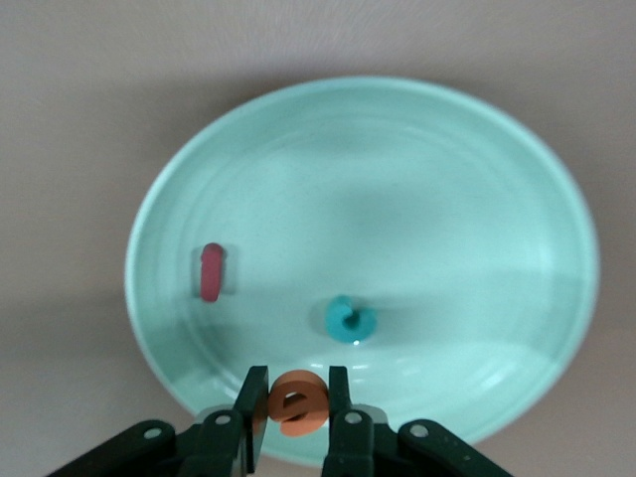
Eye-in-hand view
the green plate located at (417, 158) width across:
187 mm
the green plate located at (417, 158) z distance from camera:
154 mm
